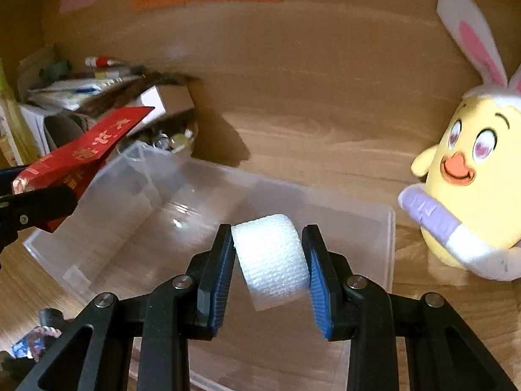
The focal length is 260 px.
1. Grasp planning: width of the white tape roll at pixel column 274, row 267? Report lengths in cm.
Maybe 2.4cm.
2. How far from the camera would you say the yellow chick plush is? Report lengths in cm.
About 15.2cm.
